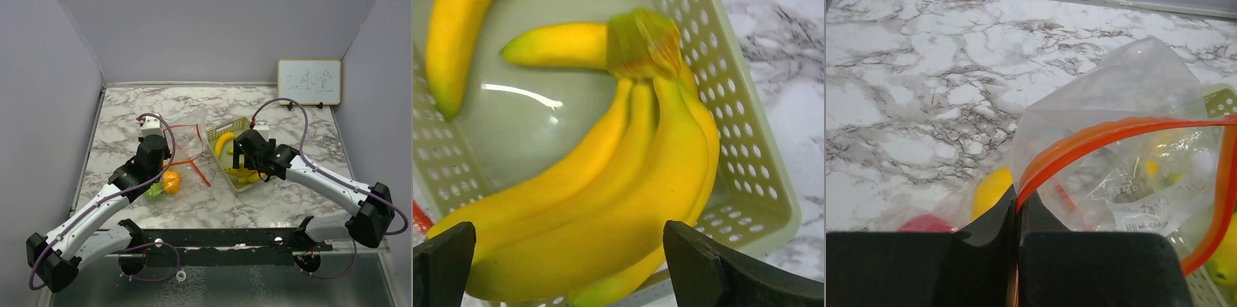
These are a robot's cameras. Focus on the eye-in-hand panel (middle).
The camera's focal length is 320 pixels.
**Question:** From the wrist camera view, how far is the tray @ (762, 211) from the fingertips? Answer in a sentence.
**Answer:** The gap from the gripper tips to the tray @ (762, 211) is around 15.6 centimetres.

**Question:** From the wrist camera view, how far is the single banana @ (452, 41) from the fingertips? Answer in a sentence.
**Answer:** The gap from the gripper tips to the single banana @ (452, 41) is around 17.4 centimetres.

